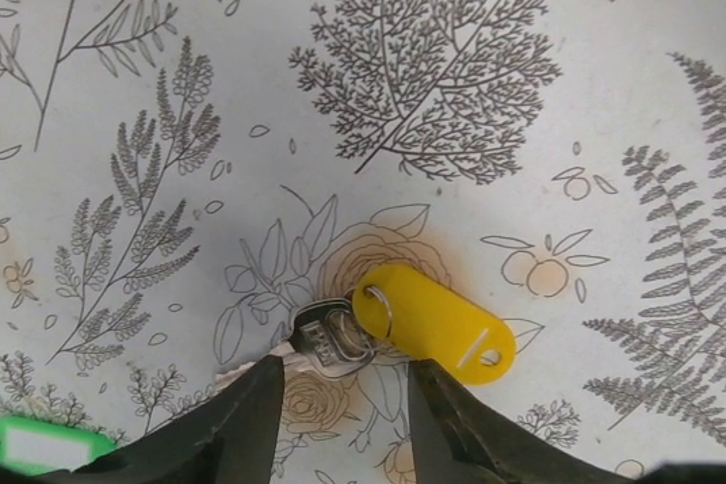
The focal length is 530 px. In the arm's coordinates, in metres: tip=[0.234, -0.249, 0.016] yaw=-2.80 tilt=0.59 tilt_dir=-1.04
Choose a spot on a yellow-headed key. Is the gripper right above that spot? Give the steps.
Yellow-headed key: at (434, 320)
Going straight down, the gripper lands at: (345, 357)
Error right in the picture ≈ 0.025 m
Error up in the picture ≈ 0.014 m
Picture right, in the arm's axes = (cos(yaw), sin(yaw)) = (cos(-2.80), sin(-2.80)) = (-0.942, -0.335)
Picture up, in the arm's axes = (-sin(yaw), cos(yaw)) = (0.335, -0.942)
Move = error right * picture right + error up * picture up = 0.025 * (-0.942, -0.335) + 0.014 * (0.335, -0.942) = (-0.019, -0.022) m
Goal = tip + move = (0.234, -0.249) + (-0.019, -0.022) = (0.215, -0.271) m
Distance to move = sqrt((-0.019)^2 + (-0.022)^2) = 0.029 m
Lined up (within 0.02 m)? 0.029 >= 0.02, so no
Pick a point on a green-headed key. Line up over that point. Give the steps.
Green-headed key: at (48, 445)
Going straight down, the gripper lands at: (345, 357)
Error right in the picture ≈ -0.105 m
Error up in the picture ≈ -0.040 m
Picture right, in the arm's axes = (cos(yaw), sin(yaw)) = (cos(-2.80), sin(-2.80)) = (-0.942, -0.335)
Picture up, in the arm's axes = (-sin(yaw), cos(yaw)) = (0.335, -0.942)
Move = error right * picture right + error up * picture up = -0.105 * (-0.942, -0.335) + (-0.040) * (0.335, -0.942) = (0.086, 0.073) m
Goal = tip + move = (0.234, -0.249) + (0.086, 0.073) = (0.320, -0.176) m
Distance to move = sqrt(0.086^2 + 0.073^2) = 0.113 m
Lined up already (within 0.02 m)? 0.113 >= 0.02, so no
